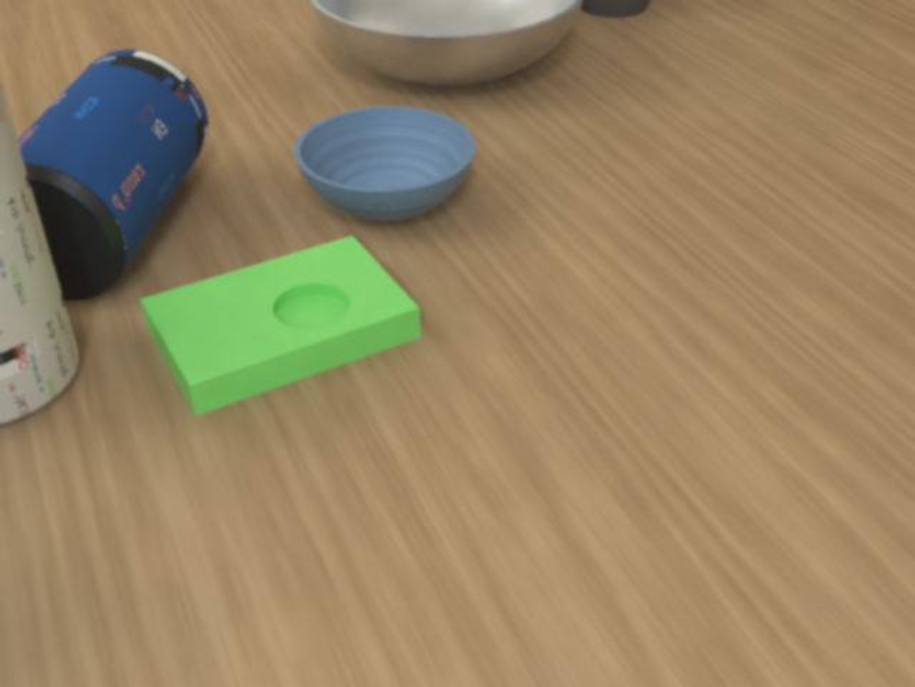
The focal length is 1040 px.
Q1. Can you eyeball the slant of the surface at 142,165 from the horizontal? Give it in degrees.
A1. 65 degrees

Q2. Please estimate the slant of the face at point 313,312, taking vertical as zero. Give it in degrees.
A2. 90 degrees

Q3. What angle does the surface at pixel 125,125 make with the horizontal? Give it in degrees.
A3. 38 degrees

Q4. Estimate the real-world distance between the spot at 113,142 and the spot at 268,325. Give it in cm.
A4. 10.9 centimeters

